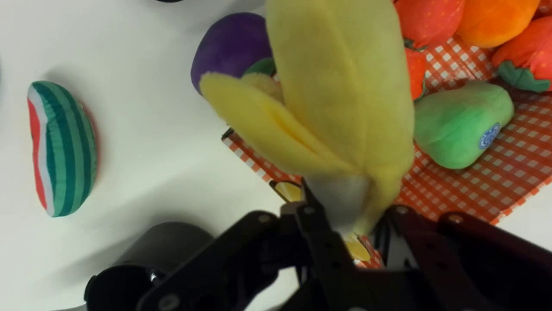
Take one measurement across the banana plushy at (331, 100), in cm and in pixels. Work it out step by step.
Physical size ≈ 7.0 cm
Opposite edges: (272, 162), (400, 31)
Size in the image = √((400 - 272)² + (162 - 31)²) = 183 px
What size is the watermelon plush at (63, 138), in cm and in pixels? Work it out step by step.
Physical size ≈ 12.5 cm
Opposite edges: (58, 84), (70, 213)
Size in the image = √((70 - 58)² + (213 - 84)²) = 130 px
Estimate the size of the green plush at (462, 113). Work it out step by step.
Physical size ≈ 7.5 cm
Opposite edges: (427, 153), (489, 83)
Size in the image = √((489 - 427)² + (153 - 83)²) = 94 px
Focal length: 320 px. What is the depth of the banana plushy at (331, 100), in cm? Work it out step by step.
Distance from the camera = focal length · physical size / size in the image = 320 · 7.0 / 183 = 12.2 cm
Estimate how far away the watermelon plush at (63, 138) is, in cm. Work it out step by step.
Distance from the camera = focal length · physical size / size in the image = 320 · 12.5 / 130 = 30.8 cm
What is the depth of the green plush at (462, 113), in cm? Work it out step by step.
Distance from the camera = focal length · physical size / size in the image = 320 · 7.5 / 94 = 25.5 cm
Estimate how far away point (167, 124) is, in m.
0.321
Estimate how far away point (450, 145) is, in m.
0.246
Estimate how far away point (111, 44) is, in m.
0.305
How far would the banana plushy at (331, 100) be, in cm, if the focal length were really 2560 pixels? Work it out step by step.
Distance from the camera = focal length · physical size / size in the image = 2560 · 7.0 / 183 = 97.9 cm
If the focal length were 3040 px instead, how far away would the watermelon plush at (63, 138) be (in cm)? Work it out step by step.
Distance from the camera = focal length · physical size / size in the image = 3040 · 12.5 / 130 = 292.3 cm
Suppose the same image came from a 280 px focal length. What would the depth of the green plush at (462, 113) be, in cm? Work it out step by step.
Distance from the camera = focal length · physical size / size in the image = 280 · 7.5 / 94 = 22.3 cm
